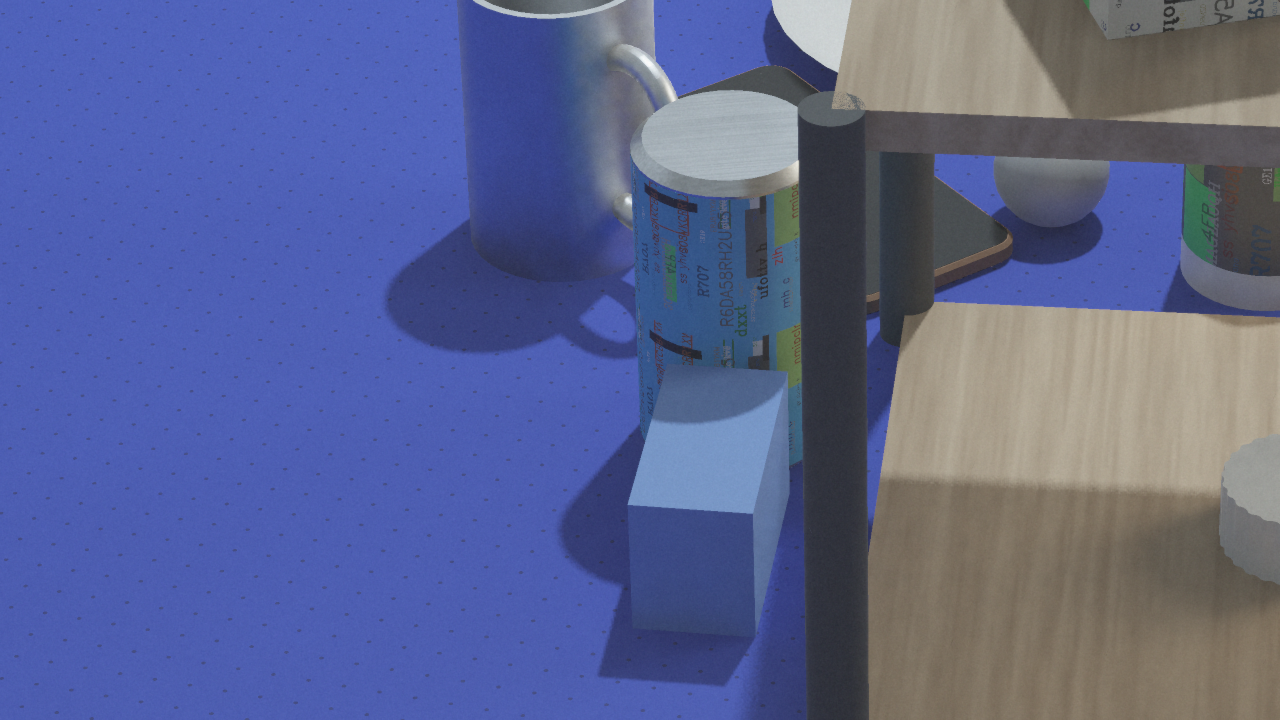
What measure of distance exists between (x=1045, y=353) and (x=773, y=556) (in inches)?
5.53

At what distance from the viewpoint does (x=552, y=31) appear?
1.728 metres

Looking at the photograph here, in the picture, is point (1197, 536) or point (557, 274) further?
point (557, 274)

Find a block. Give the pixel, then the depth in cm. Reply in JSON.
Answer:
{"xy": [709, 500], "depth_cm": 158.5}

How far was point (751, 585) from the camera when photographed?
1594mm

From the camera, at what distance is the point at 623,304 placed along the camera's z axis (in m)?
1.773

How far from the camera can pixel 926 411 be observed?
1.687 meters

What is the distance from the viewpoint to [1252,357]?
5.605 ft

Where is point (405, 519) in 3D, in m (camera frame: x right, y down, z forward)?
(-0.080, 0.054, 1.667)

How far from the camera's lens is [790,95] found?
6.154 ft

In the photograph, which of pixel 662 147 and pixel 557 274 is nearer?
pixel 662 147

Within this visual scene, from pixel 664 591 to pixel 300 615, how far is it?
123mm

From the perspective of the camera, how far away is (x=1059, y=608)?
5.221ft

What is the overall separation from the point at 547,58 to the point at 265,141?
18.1 cm

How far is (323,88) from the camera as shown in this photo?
1.907 metres

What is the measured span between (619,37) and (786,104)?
0.359 feet

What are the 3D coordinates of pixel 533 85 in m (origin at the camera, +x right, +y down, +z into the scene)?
(-0.038, -0.098, 1.741)
